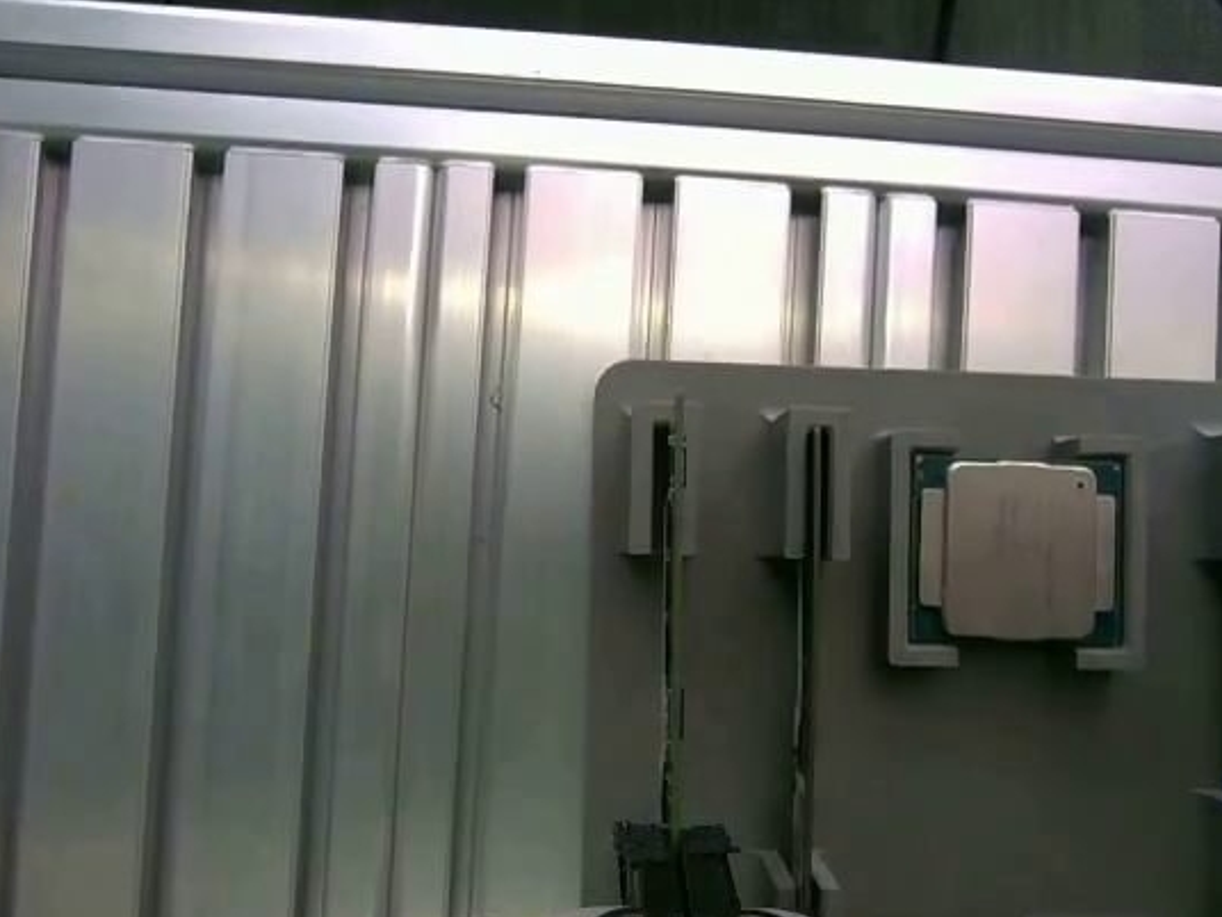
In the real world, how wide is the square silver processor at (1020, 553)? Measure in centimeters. 4.4 cm.
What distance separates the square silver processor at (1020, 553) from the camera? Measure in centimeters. 21.7 cm.
